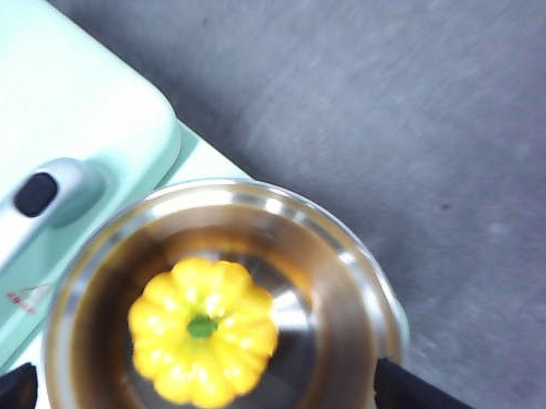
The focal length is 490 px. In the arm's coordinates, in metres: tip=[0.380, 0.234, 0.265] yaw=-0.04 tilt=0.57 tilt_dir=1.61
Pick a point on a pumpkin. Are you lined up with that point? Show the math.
Pumpkin: at (202, 332)
Spot straight below the gripper: (218, 368)
Offset right in the picture ≈ -0.008 m
Offset up in the picture ≈ 0.018 m
Picture right, in the arm's axes = (cos(yaw), sin(yaw)) = (cos(-0.04), sin(-0.04)) = (0.999, -0.040)
Picture up, in the arm's axes = (-sin(yaw), cos(yaw)) = (0.040, 0.999)
Move = offset right * picture right + offset up * picture up = -0.008 * (0.999, -0.040) + 0.018 * (0.040, 0.999) = (-0.007, 0.018) m
New position = tip + move = (0.380, 0.234) + (-0.007, 0.018) = (0.373, 0.252) m
Length of the move = sqrt((-0.007)^2 + 0.018^2) = 0.019 m
Lined up (within 0.02 m)? 0.019 < 0.02, so yes
